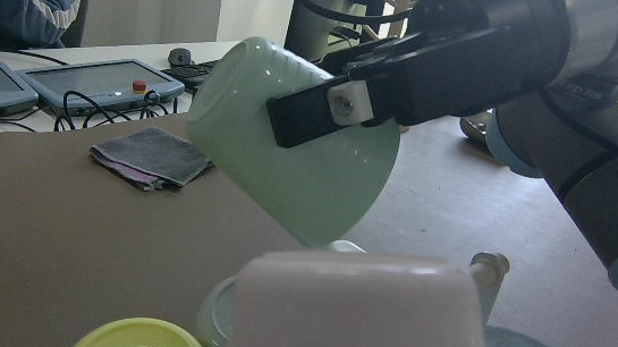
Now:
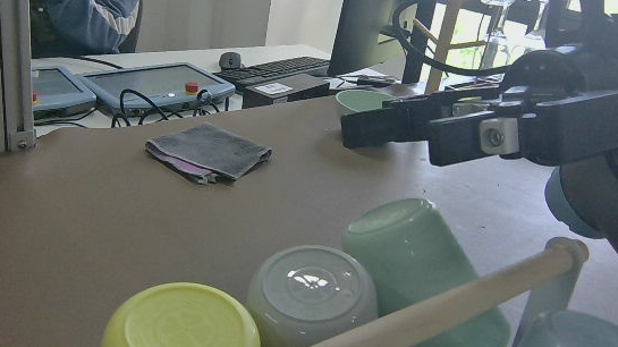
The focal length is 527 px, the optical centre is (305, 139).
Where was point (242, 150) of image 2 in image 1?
[189, 155]
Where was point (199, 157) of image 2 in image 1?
[145, 162]
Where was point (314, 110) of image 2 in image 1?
hidden
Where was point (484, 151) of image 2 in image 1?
moved
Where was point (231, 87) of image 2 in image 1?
[180, 86]
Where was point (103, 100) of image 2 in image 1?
[46, 99]
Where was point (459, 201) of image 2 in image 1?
[402, 205]
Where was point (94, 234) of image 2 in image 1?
[35, 246]
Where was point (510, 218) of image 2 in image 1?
[450, 221]
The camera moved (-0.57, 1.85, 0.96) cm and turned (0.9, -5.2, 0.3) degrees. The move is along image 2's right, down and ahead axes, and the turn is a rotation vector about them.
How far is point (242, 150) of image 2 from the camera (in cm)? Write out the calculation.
Match in image 1: (189, 155)
Lens distortion: small
With the camera's turn undone = (189, 155) rotated by (-0.9, 5.2, -0.3) degrees = (238, 163)
Shift in y = 163 − 150 = 13 px
Pixels from centre = 163 − 139 = 24 px
Depth = (focal length × move down − pixels from centre × move ahead) / shift = (527 × 1.85 − 24 × 0.96) / 13 = (974.95 − 23.04) / 13 = 951.91 / 13 = 73.2 cm
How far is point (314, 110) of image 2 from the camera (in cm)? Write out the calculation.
Match in image 1: hidden, so can't triangulate
Depth ≈ 95.4 cm
